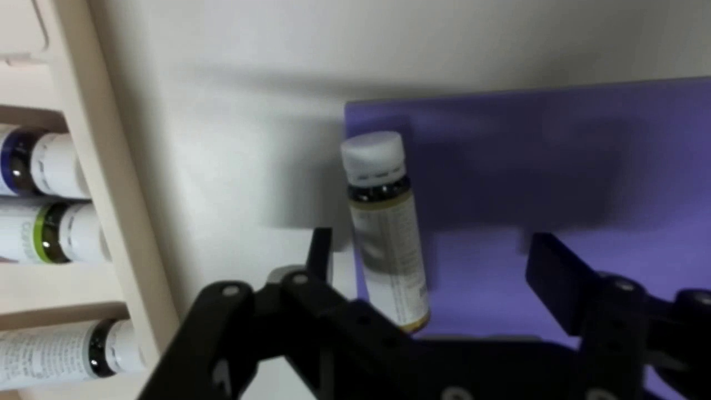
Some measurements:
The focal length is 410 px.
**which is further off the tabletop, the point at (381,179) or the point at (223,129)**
The point at (381,179)

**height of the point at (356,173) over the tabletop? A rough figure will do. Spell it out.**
One inch

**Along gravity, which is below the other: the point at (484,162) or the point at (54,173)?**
The point at (484,162)

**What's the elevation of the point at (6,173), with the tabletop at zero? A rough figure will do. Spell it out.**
One inch

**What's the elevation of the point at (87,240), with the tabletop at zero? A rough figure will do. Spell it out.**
One inch

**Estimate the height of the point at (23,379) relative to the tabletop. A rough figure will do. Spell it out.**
One inch

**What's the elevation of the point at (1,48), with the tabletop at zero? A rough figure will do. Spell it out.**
One inch

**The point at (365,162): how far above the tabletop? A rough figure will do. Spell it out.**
One inch

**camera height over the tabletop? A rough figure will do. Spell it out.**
Six inches

